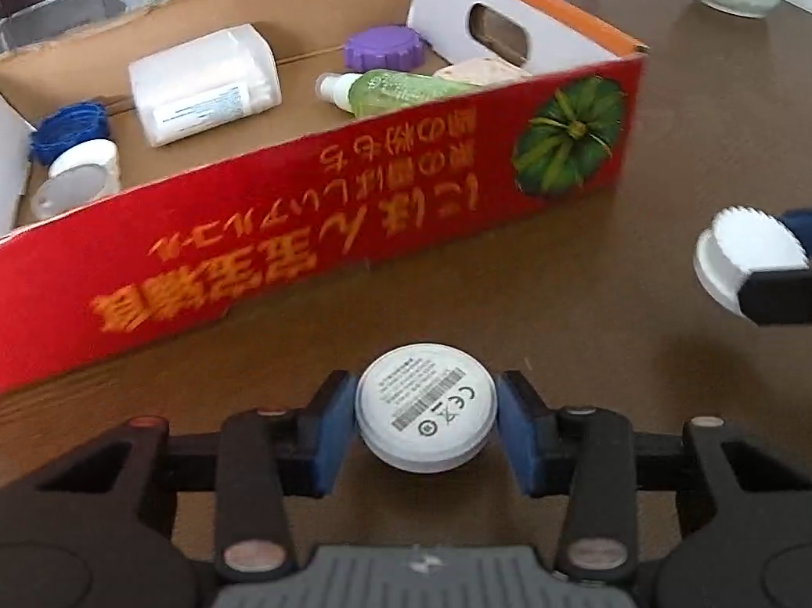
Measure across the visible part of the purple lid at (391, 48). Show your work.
Physical size ≈ 5.2 cm
Endpoints: (344, 49), (423, 48)
Apparent size = sqrt((423 - 344)^2 + (49 - 48)^2) = 79 px
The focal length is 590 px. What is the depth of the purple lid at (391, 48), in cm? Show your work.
Depth = focal length * physical size / apparent size = 590 * 5.2 / 79 = 38.8 cm
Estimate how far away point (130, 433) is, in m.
0.085
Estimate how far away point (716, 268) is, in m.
0.178
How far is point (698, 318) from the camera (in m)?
0.210
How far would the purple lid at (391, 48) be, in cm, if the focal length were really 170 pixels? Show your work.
Depth = focal length * physical size / apparent size = 170 * 5.2 / 79 = 11.2 cm
